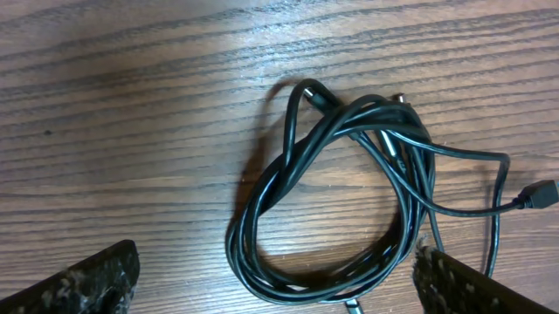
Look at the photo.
**The small black plug at (538, 196): how far in front of the fingers, along the direction the hand points?
A. 5.0 centimeters B. 28.8 centimeters C. 8.9 centimeters D. 16.0 centimeters**
C.

**Which way to the small black plug at (538, 196) from the tool tip, left or right?
A. right B. left**
A.

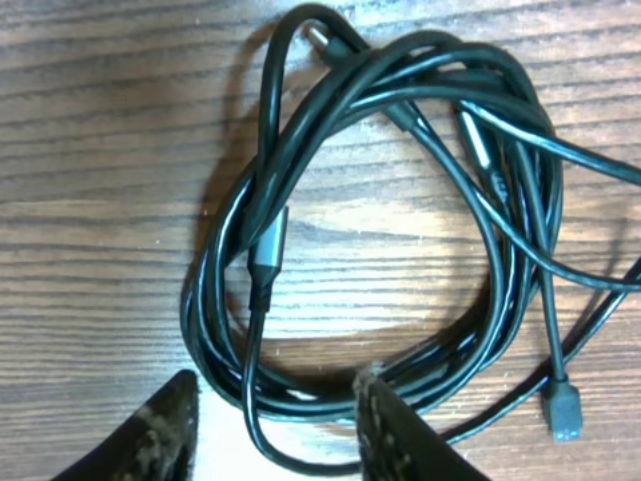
**The small plug at (564, 412): how far in front of the fingers, along the direction the hand points?
A. 3.5 centimeters B. 7.2 centimeters C. 1.7 centimeters**
B.

**Which way to the small plug at (564, 412) from the tool tip, left or right?
A. left B. right**
B.

